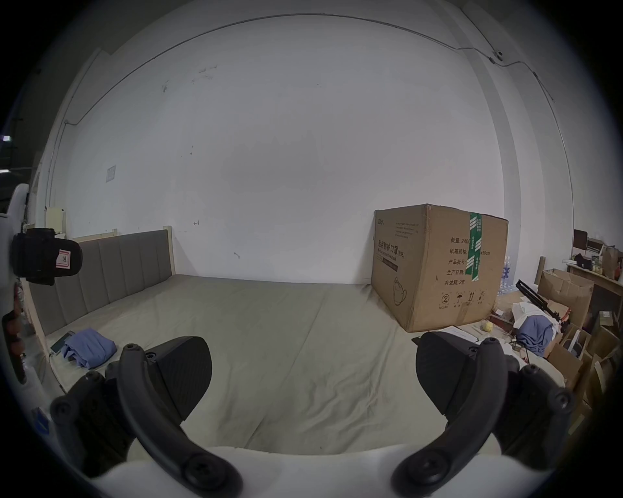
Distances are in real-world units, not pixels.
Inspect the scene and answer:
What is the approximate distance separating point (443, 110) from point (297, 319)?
189.1cm

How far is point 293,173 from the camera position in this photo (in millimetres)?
1124

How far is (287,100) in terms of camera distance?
3.386ft

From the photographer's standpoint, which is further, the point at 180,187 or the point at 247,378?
the point at 180,187

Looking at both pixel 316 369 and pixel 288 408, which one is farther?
pixel 316 369

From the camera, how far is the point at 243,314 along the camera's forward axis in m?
0.733

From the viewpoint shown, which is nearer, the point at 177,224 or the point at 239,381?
the point at 239,381

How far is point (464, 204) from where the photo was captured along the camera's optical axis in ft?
3.683

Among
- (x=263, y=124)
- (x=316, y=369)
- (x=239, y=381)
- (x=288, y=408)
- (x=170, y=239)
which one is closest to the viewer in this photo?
(x=288, y=408)

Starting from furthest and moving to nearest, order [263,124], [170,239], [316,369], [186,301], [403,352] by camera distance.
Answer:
[170,239]
[263,124]
[186,301]
[403,352]
[316,369]

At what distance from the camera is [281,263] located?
47.70 inches

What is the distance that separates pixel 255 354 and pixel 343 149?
1.210 m

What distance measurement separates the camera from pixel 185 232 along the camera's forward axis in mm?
1190

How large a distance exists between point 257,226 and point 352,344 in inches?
36.16

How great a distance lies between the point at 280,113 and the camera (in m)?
1.052

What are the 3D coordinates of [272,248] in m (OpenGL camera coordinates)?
(-0.257, 0.004, -1.200)

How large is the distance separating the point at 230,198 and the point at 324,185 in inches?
25.24

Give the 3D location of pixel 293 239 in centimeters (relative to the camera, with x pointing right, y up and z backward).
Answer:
(-11.5, 6.5, -118.9)

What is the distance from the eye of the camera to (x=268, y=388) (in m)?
0.368

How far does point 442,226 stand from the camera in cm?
55.1

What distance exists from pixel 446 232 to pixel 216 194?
1339 millimetres

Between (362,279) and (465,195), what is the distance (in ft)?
3.627

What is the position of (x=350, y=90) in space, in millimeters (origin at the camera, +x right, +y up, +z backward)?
(292, 1169, -1008)
